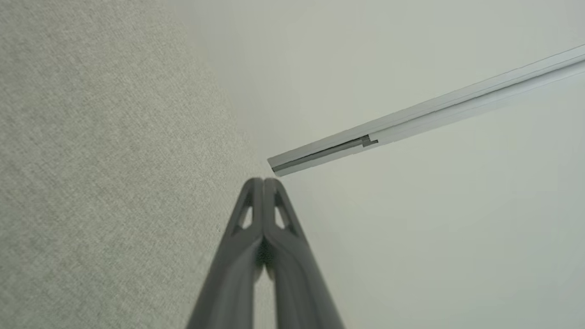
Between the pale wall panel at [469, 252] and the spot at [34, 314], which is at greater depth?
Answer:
Comparing the pale wall panel at [469, 252] with the spot at [34, 314], the object at greater depth is the pale wall panel at [469, 252].
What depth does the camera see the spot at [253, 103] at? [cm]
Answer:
The camera sees the spot at [253, 103] at a depth of 72 cm.
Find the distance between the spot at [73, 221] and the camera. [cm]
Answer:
From the look of it, the spot at [73, 221] is 15 cm from the camera.
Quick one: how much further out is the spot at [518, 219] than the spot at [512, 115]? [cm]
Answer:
Along the viewing axis, the spot at [518, 219] lies beyond the spot at [512, 115] by 12 cm.
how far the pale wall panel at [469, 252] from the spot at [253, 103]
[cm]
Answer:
distance from the pale wall panel at [469, 252] to the spot at [253, 103] is roughly 70 cm
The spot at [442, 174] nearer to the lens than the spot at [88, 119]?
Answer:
No.
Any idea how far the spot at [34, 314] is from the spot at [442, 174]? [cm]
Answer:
The distance separating the spot at [34, 314] and the spot at [442, 174] is roughly 81 cm.
